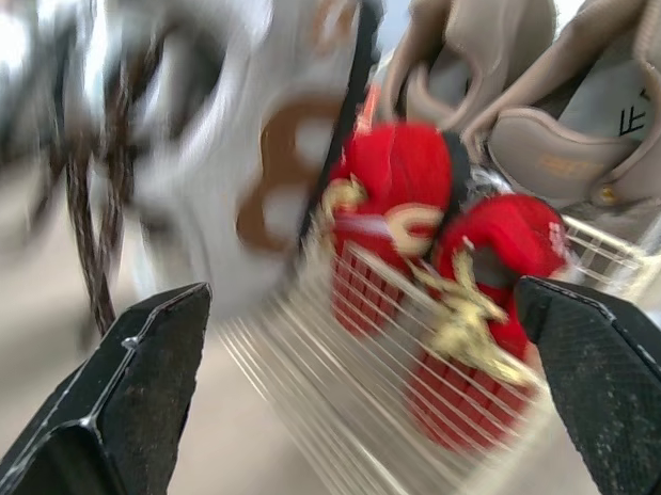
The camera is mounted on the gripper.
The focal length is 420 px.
For this image, determine the depth of pixel column 628, row 91. (in mm) Digits only.
=> 203
Does pixel column 342, row 280 sit beyond the 400 mm mark from the camera? (yes/no)
=> no
Pixel column 409, row 156 vs pixel column 437, row 435: is the first one nearer the camera? (yes/no)
=> yes
Pixel column 628, row 91 and pixel column 452, row 94: distance? (in mm) Digits only.
=> 91
Is pixel column 484, row 203 or pixel column 626, row 389 the nearer one?
=> pixel column 626, row 389
Distance of pixel column 409, row 156 relative to pixel column 626, row 389? (in mm) Digits only.
=> 157
Let me check the distance from pixel column 484, row 203 to pixel column 437, row 435. (in mm) Digits only.
=> 150
Can you tell how far pixel column 452, row 94 is from the camera? (in mm) Digits only.
=> 252
